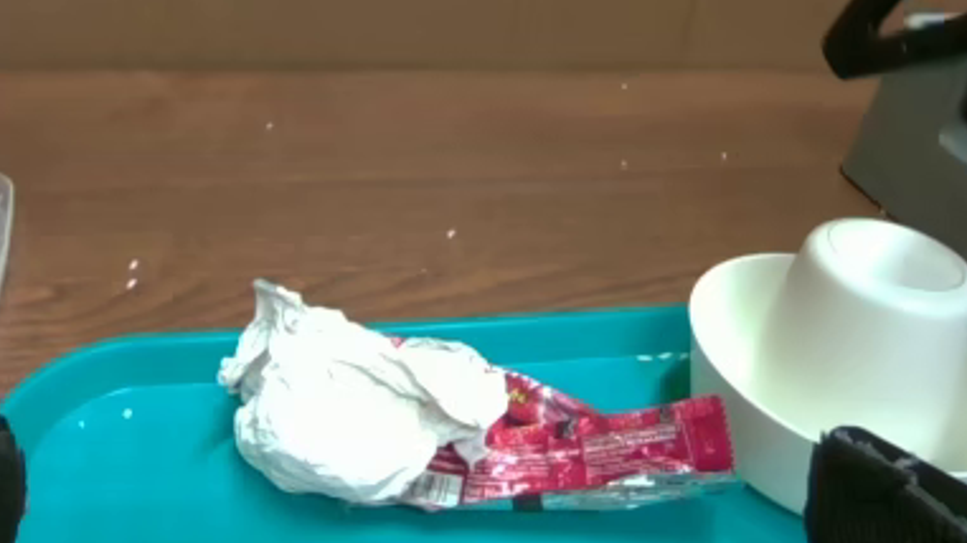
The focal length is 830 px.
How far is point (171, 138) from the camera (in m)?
0.510
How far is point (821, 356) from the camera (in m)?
0.282
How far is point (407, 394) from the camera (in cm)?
27.5
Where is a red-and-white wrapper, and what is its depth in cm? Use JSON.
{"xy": [577, 457], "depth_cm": 28.0}
